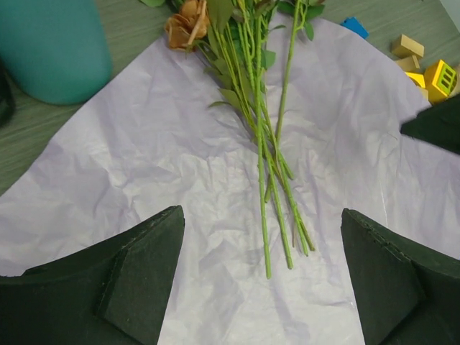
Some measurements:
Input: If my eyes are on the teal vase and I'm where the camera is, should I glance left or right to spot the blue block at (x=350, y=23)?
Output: Right
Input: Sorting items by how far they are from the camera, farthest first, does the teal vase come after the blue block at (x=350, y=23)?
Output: Yes
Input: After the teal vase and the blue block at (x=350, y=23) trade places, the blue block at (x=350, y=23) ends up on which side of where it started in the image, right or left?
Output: Left
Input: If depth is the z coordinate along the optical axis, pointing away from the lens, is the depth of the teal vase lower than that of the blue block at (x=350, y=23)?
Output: Yes
